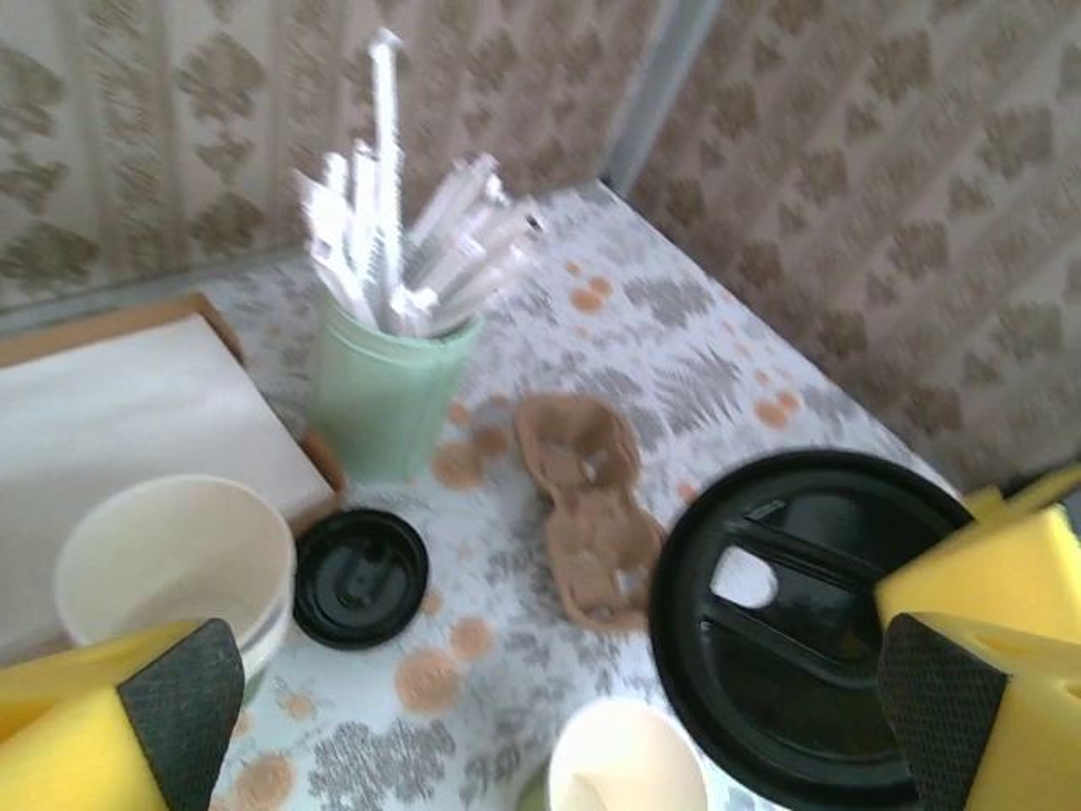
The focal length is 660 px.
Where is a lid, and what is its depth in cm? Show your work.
Pixel: (362, 558)
Edges: (358, 647), (365, 510)
Size in pixels = √((365 − 358)² + (647 − 510)²) = 137 px
Physical size ≈ 8.7 cm
Distance = focal length × physical size / size in pixels = 660 × 8.7 / 137 = 41.9 cm
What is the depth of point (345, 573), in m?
0.43
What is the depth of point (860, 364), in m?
0.84
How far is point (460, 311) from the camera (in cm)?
41.1
